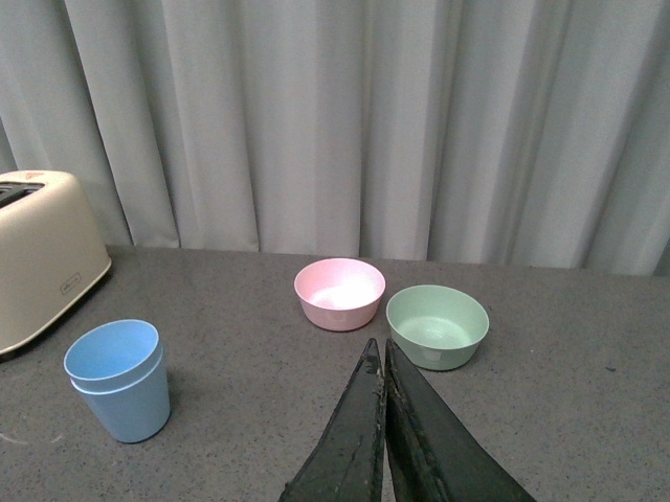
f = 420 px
deeper of pixel x=402, y=391 and pixel x=182, y=245	pixel x=182, y=245
pixel x=116, y=249/pixel x=578, y=209 closer to camera	pixel x=578, y=209
depth of pixel x=417, y=22	52 cm
